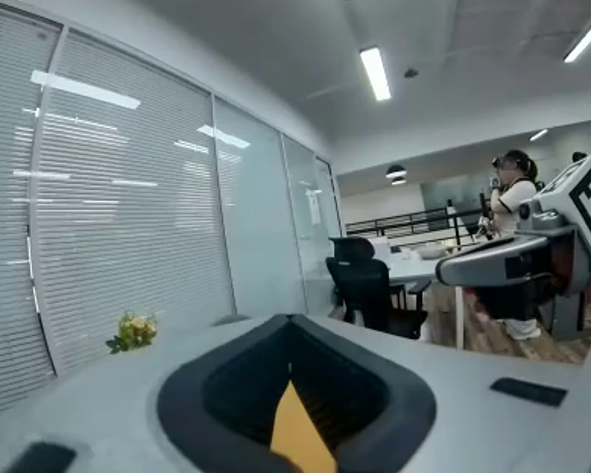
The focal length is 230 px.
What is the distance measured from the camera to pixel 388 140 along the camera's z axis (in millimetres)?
3975

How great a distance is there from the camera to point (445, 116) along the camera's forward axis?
3.406 meters

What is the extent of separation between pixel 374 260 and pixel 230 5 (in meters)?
2.783

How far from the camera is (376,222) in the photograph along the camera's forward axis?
18.416ft

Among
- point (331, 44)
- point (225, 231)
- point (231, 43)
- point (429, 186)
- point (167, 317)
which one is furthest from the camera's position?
point (429, 186)

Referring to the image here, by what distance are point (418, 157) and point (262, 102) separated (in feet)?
10.676

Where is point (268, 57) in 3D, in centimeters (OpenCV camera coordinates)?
(-34.0, -232.4, 242.6)

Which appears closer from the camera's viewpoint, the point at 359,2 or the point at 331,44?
the point at 359,2

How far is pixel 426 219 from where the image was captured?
520.9 centimetres

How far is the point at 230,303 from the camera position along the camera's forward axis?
5.060 feet

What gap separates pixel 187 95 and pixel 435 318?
3193 mm

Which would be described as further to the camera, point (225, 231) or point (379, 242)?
point (379, 242)

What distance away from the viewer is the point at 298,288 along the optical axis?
97.91 inches

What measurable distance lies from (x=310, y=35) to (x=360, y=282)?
292.4cm

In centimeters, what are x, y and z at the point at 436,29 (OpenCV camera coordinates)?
(209.0, -285.6, 219.9)

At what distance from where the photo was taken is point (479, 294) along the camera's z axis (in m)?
0.212

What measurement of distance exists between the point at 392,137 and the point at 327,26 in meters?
2.408

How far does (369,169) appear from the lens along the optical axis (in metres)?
4.492

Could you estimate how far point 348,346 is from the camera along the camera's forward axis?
3.29 inches

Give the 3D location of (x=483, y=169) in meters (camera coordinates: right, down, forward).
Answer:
(4.661, -1.494, 4.615)

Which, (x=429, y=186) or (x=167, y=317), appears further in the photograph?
(x=429, y=186)

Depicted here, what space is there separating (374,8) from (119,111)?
9.894ft

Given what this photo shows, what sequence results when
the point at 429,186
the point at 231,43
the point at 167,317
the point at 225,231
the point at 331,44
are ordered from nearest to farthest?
the point at 167,317 → the point at 225,231 → the point at 231,43 → the point at 331,44 → the point at 429,186
